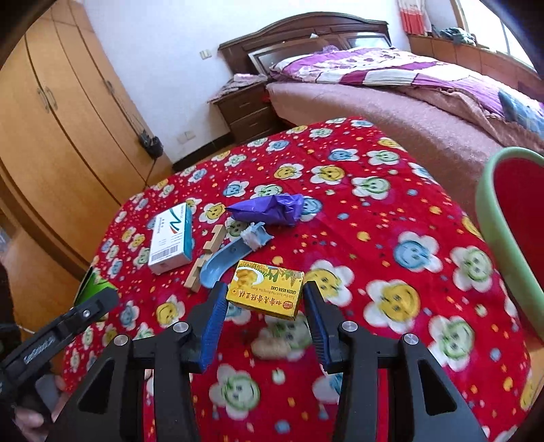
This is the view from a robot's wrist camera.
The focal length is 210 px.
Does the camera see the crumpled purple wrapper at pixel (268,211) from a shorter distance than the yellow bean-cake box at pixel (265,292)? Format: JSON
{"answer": false}
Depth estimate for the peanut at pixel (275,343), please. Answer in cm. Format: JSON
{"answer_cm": 12.2}
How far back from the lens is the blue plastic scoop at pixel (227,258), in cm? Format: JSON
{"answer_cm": 18.5}
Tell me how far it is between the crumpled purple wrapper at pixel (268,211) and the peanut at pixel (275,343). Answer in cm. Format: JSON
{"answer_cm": 11.2}
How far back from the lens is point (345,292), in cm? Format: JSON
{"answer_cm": 13.3}
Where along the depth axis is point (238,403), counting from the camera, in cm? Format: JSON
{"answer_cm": 10.5}
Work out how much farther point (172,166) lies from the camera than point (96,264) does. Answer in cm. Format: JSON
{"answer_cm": 151.8}
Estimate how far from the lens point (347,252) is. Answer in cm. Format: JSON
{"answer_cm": 15.3}
